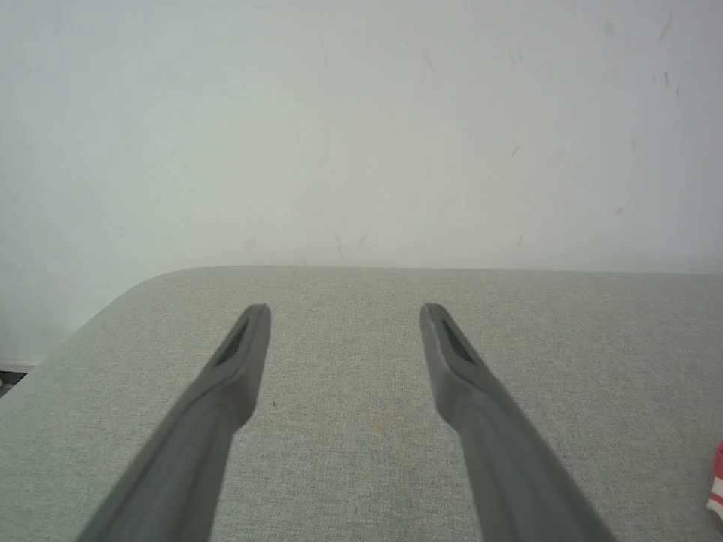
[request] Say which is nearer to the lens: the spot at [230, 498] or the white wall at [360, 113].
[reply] The spot at [230, 498].
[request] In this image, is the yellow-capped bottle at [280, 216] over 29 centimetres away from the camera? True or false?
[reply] No yellow-capped bottle in view.
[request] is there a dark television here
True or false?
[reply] False.
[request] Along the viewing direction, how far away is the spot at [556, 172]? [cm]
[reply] 49.5 centimetres.
